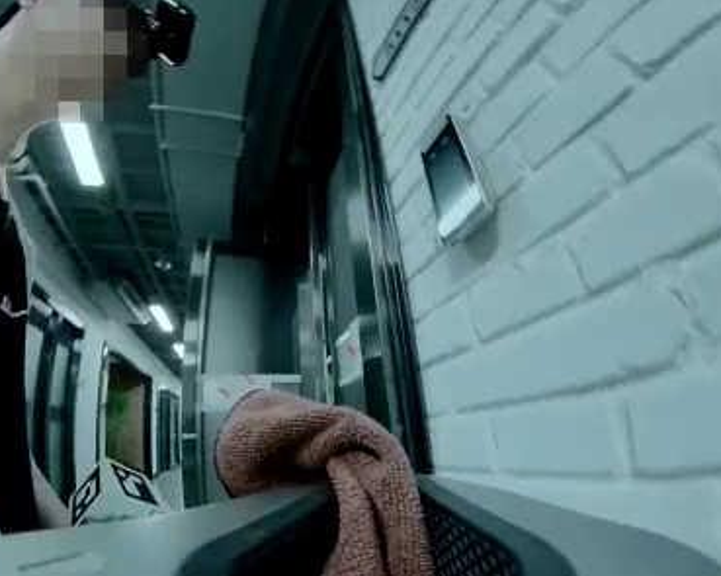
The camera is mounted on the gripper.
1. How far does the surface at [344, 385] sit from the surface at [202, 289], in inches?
The surface at [202, 289] and the surface at [344, 385] are 59.8in apart.
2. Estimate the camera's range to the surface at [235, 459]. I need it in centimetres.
In camera coordinates, the surface at [235, 459] has a depth of 9.2cm.
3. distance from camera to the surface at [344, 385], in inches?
The surface at [344, 385] has a depth from the camera of 46.1in.
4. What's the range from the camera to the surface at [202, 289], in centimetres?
The surface at [202, 289] sits 211.5cm from the camera.
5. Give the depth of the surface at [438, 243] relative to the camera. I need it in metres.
The range from the camera to the surface at [438, 243] is 0.368m.
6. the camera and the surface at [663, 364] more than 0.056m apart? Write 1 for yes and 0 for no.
1
